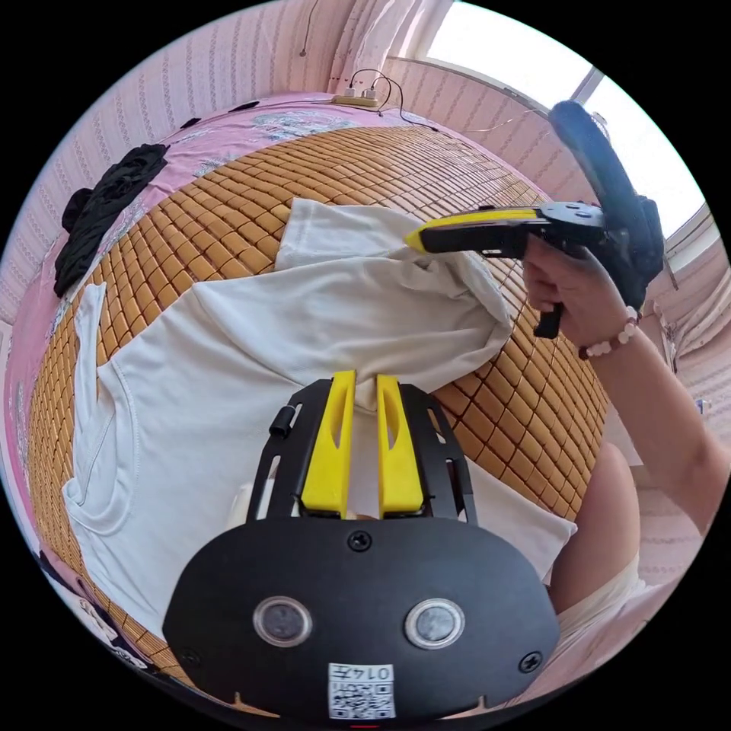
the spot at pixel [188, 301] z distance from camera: 16.3 cm
